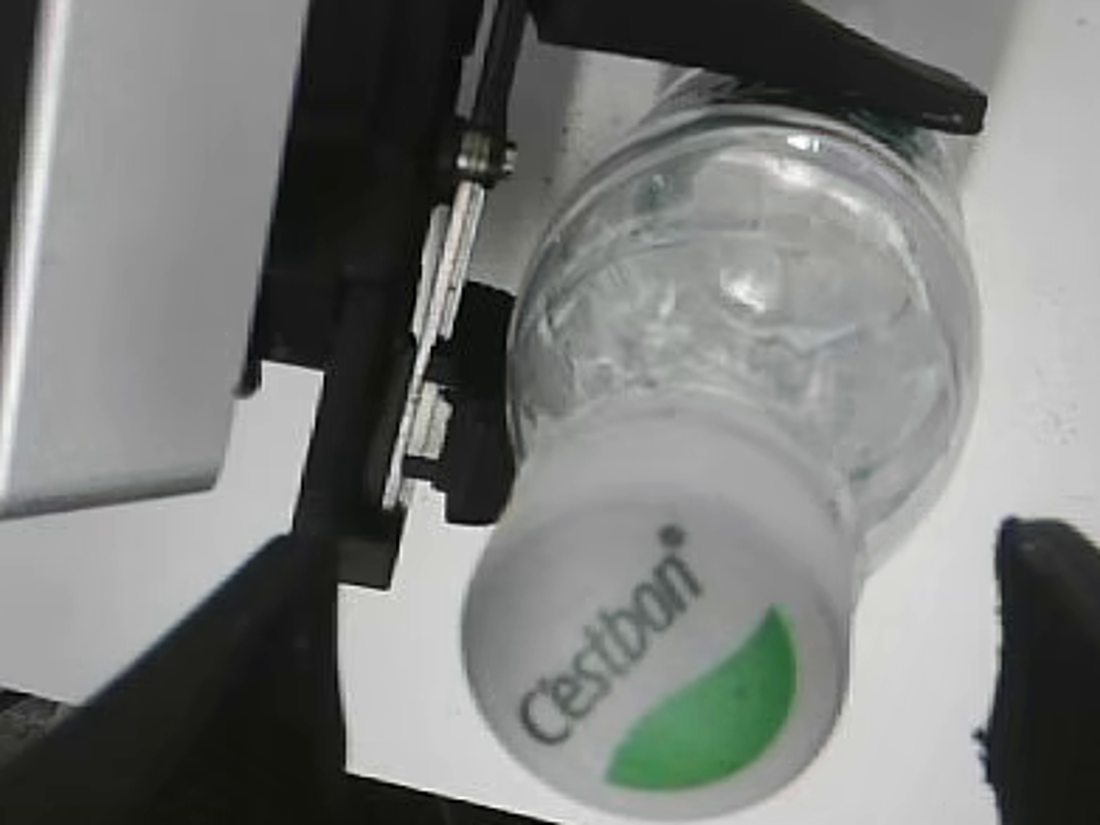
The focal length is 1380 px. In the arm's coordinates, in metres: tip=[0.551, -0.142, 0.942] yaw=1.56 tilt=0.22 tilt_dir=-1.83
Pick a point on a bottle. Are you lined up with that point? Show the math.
Bottle: pixel (741, 364)
Going straight down, the gripper lands at: (667, 638)
Offset right in the picture ~ 0.001 m
Offset up in the picture ~ 0.011 m
Picture right, in the arm's axes = (cos(yaw), sin(yaw)) = (cos(1.56), sin(1.56)) = (0.011, 1.000)
Picture up, in the arm's axes = (-sin(yaw), cos(yaw)) = (-1.000, 0.011)
Move = offset right * picture right + offset up * picture up = 0.001 * (0.011, 1.000) + 0.011 * (-1.000, 0.011) = (-0.011, 0.001) m
New position = tip + move = (0.551, -0.142) + (-0.011, 0.001) = (0.540, -0.141) m
Length of the move = sqrt((-0.011)**2 + 0.001**2) = 0.011 m
Lined up (within 0.02 m)? 0.011 < 0.02, so yes
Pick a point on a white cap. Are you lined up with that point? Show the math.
White cap: pixel (659, 603)
Going straight down, the gripper lands at: (667, 638)
Offset right in the picture ~ 0.003 m
Offset up in the picture ~ 0.011 m
Picture right, in the arm's axes = (cos(yaw), sin(yaw)) = (cos(1.56), sin(1.56)) = (0.011, 1.000)
Picture up, in the arm's axes = (-sin(yaw), cos(yaw)) = (-1.000, 0.011)
Move = offset right * picture right + offset up * picture up = 0.003 * (0.011, 1.000) + 0.011 * (-1.000, 0.011) = (-0.011, 0.003) m
New position = tip + move = (0.551, -0.142) + (-0.011, 0.003) = (0.540, -0.139) m
Length of the move = sqrt((-0.011)**2 + 0.003**2) = 0.011 m
Lined up (within 0.02 m)? 0.011 < 0.02, so yes
